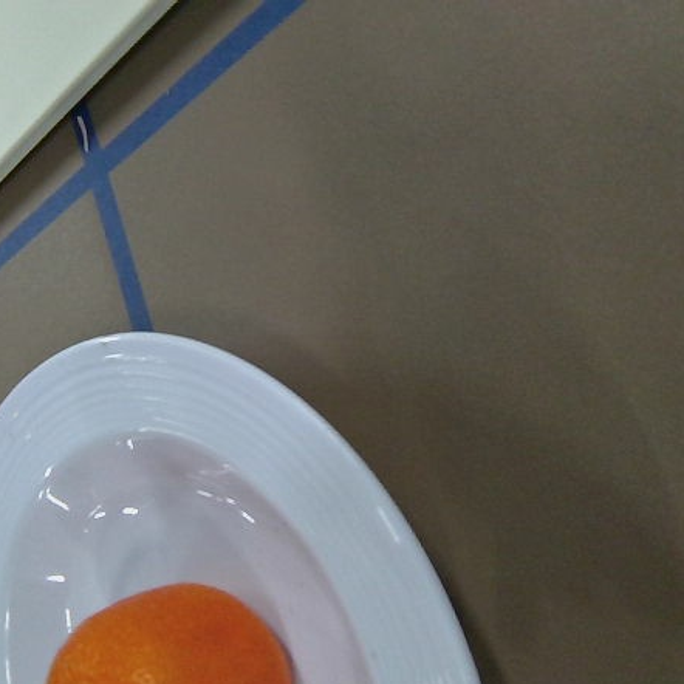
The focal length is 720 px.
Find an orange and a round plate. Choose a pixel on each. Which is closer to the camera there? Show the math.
Orange: at (175, 664), depth ≈ 18.6 cm
Round plate: at (147, 463), depth ≈ 22.9 cm
Comparison: 18.6 < 22.9
Closer to the camera: orange
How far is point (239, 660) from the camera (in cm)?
19.6
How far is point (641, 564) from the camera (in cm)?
16.3
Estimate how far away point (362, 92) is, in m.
0.203
